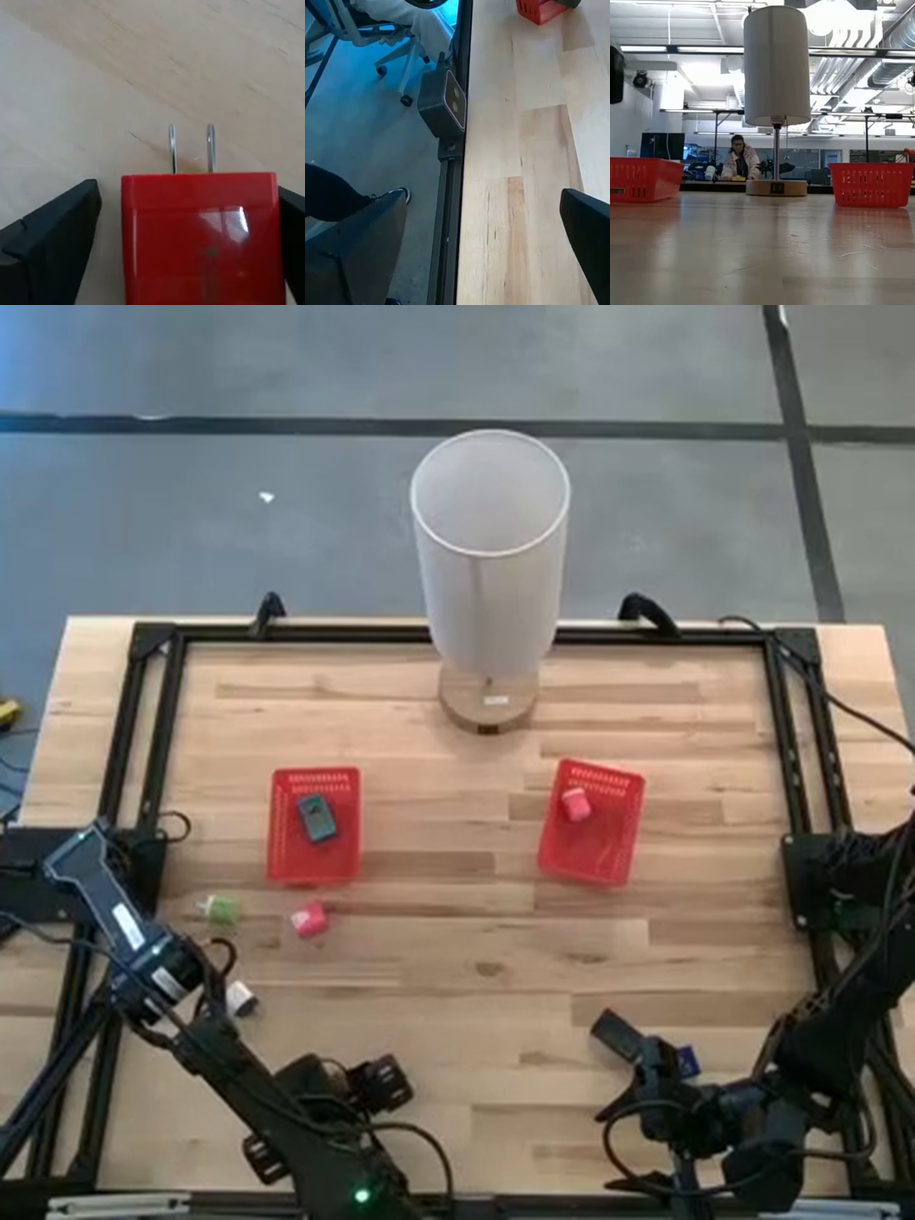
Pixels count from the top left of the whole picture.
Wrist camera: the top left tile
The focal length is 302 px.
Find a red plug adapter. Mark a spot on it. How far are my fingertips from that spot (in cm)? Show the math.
Where the fingertips would meet: pixel (177, 196), depth ≈ 11.0 cm
Red plug adapter: pixel (201, 230), depth ≈ 6.7 cm
Forward = object depth - fingertip depth = 6.7 - 11.0 = -4.3 cm
Right of the fingertips ≈ 0.2 cm
Down from the fingertips ≈ 0.0 cm
Distance = √(forward² + right² + down²) = √((-4.3)² + 0.2² + 0.0²) = 4.3 cm
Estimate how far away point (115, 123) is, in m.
0.077
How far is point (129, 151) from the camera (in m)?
0.076
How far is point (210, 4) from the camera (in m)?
0.085
